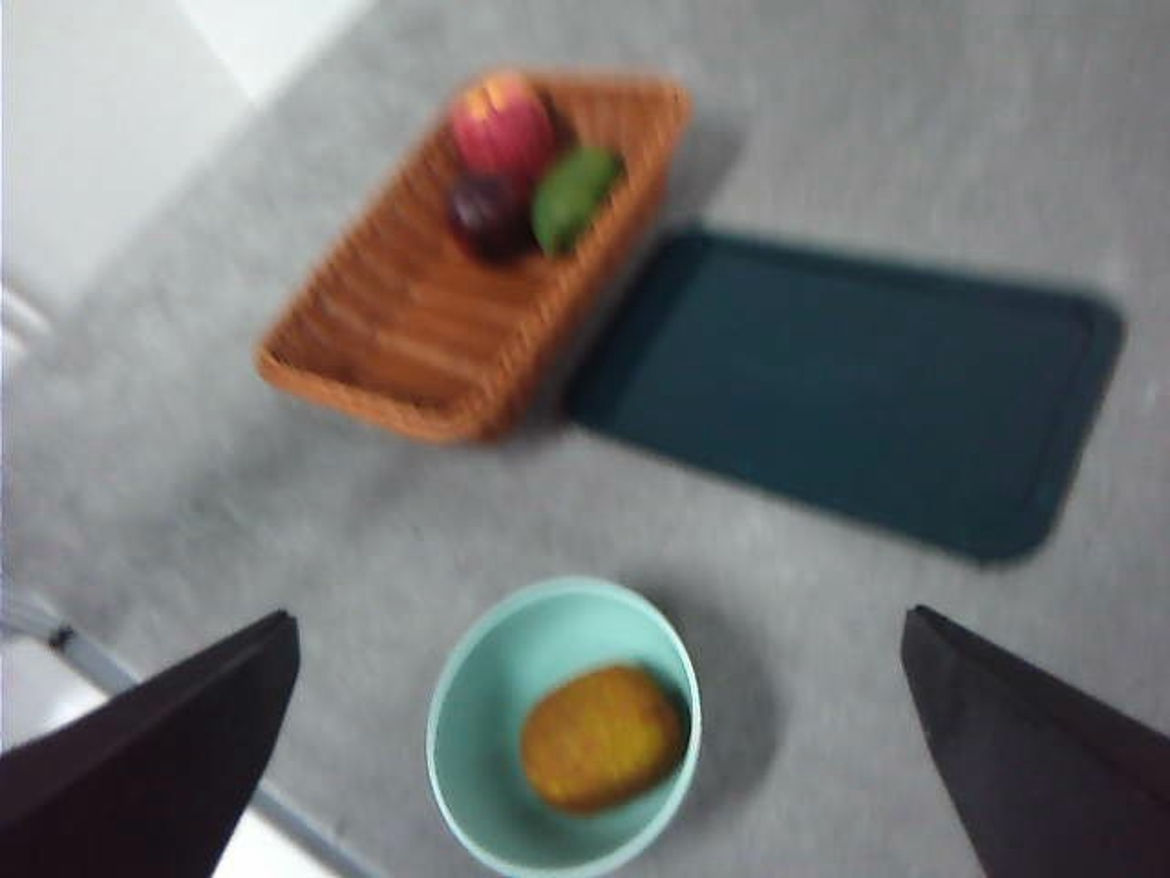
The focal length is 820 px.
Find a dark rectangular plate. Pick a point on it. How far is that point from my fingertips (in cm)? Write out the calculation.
Where the fingertips would meet: at (606, 634), depth ≈ 12.3 cm
Dark rectangular plate: at (858, 385), depth ≈ 43.9 cm
Forward = object depth − fingertip depth = 43.9 − 12.3 = 31.6 cm
Right of the fingertips ≈ 13.6 cm
Down from the fingertips ≈ -5.7 cm
Distance = √(forward² + right² + down²) = √(31.6² + 13.6² + (-5.7)²) = 34.9 cm
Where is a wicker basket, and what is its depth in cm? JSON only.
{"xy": [403, 319], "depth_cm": 57.5}
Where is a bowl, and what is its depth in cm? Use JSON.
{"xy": [479, 767], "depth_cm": 37.5}
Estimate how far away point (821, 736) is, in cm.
36.1
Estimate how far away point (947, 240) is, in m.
0.472
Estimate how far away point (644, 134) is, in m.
0.553
